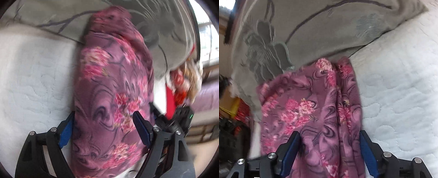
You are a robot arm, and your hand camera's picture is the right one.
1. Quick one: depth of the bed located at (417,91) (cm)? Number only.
8
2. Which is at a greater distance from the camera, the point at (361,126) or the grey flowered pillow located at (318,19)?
grey flowered pillow located at (318,19)
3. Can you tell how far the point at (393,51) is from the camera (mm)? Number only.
120
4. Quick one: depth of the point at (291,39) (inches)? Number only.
7
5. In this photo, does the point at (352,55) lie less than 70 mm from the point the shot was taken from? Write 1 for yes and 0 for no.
0
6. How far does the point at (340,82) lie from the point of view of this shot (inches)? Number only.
6
